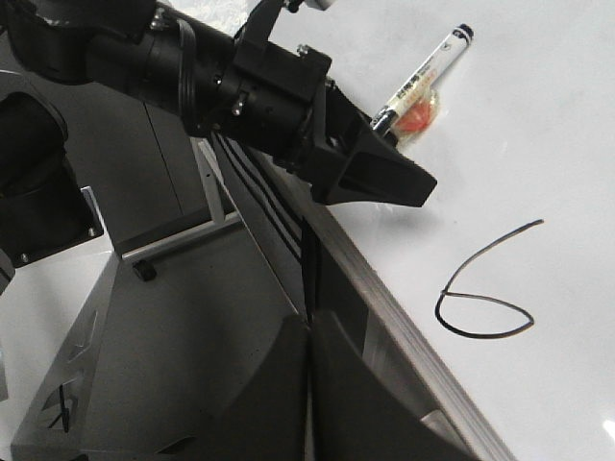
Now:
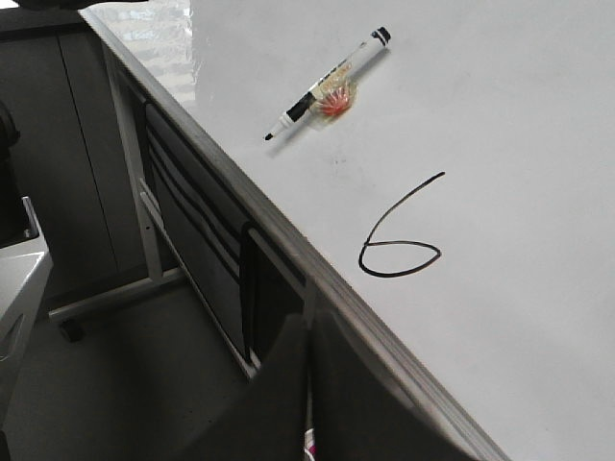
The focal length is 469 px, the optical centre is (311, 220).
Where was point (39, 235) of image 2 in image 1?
[104, 232]
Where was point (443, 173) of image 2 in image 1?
[541, 221]
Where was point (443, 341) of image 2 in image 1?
[531, 425]
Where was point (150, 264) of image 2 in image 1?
[212, 208]
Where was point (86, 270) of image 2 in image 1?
[152, 215]
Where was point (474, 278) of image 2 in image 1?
[573, 358]
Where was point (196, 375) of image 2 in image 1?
[260, 315]
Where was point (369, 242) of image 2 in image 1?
[448, 291]
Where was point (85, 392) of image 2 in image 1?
[160, 327]
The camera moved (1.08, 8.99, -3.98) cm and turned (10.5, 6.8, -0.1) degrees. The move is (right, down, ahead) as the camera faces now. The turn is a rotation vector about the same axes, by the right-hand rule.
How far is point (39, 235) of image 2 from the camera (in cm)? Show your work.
Match in image 1: (104, 232)
Lens distortion: small
Without the rotation = (104, 232) rotated by (-10.5, -6.8, 0.1) degrees = (28, 323)
Parallax in y = 323 - 235 = 88 px
Pixels from centre = 323 - 220 = 103 px
Depth = (focal length * move down - pixels from centre * move ahead) / parallax = (469 * 8.99 - 103 * (-3.98)) / 88 = (4216.31 - (-409.94)) / 88 = 4626.25 / 88 = 52.6 cm
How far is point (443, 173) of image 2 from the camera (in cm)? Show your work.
Match in image 1: (541, 221)
Lens distortion: small
Without the rotation = (541, 221) rotated by (-10.5, -6.8, 0.1) degrees = (478, 306)
Parallax in y = 306 - 173 = 133 px
Pixels from centre = 306 - 220 = 86 px
Depth = (focal length * move down - pixels from centre * move ahead) / parallax = (469 * 8.99 - 86 * (-3.98)) / 133 = (4216.31 - (-342.28)) / 133 = 4558.59 / 133 = 34.3 cm
